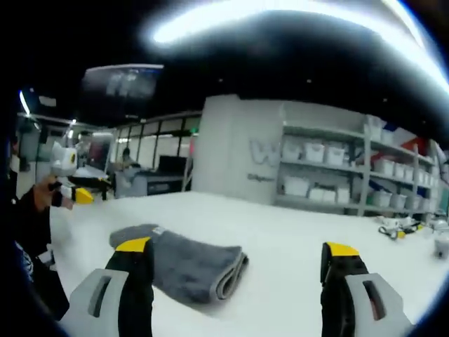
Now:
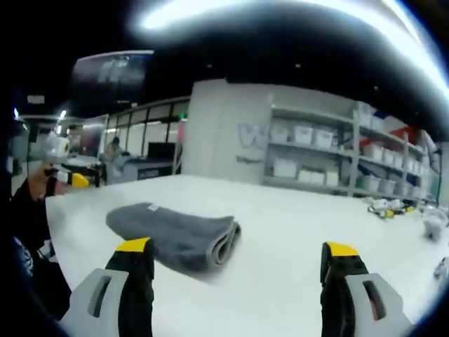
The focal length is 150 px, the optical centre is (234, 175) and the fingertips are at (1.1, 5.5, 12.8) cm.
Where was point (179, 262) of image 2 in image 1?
[183, 295]
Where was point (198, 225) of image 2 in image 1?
[204, 253]
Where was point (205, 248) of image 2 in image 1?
[210, 284]
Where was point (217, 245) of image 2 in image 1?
[222, 280]
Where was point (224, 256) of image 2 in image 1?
[228, 291]
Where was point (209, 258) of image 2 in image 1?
[213, 295]
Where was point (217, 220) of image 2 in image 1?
[224, 249]
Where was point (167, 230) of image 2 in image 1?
[172, 258]
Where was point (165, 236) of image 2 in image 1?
[169, 264]
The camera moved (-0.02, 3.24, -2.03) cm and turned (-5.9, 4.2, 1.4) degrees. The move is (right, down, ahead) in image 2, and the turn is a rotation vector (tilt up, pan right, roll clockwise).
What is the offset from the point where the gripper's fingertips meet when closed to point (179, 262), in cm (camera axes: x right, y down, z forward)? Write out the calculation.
In image 1: (183, 295)
Lens distortion: too large to triangulate
Depth ≈ 21.4 cm
Right of the camera ≈ -9.7 cm
Down from the camera ≈ 15.2 cm
Offset = (right, down, depth) - fingertips = (-9.7, 15.2, 21.4) - (1.1, 5.5, 12.8) = (-10.8, 9.7, 8.6) cm
Between the fingers? no
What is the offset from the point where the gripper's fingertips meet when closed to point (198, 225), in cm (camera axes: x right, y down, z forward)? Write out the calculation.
In image 1: (204, 253)
Lens distortion: too large to triangulate
Depth ≈ 34.7 cm
Right of the camera ≈ -9.0 cm
Down from the camera ≈ 12.3 cm
Offset = (right, down, depth) - fingertips = (-9.0, 12.3, 34.7) - (1.1, 5.5, 12.8) = (-10.1, 6.8, 21.9) cm
Between the fingers? no
